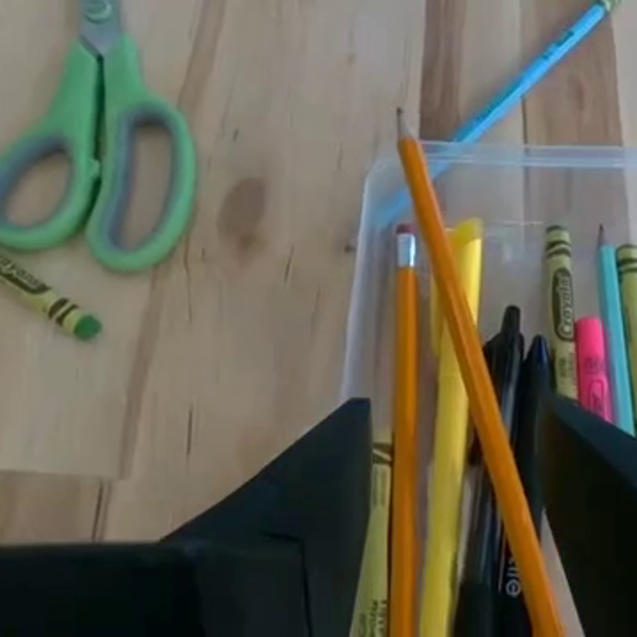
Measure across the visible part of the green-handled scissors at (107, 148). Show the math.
Actual span ≈ 6.4 cm
Edges: (47, 116), (194, 194)
Apparent span = √((194 - 47)² + (194 - 116)²) = 166 px
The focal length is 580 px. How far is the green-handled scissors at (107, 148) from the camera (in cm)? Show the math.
Distance = focal length × actual span / apparent span = 580 × 6.4 / 166 = 22.4 cm
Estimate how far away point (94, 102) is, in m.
0.222
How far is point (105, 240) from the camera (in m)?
0.206
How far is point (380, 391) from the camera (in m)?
0.203
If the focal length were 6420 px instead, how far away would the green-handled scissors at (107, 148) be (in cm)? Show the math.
Distance = focal length × actual span / apparent span = 6420 × 6.4 / 166 = 247.5 cm
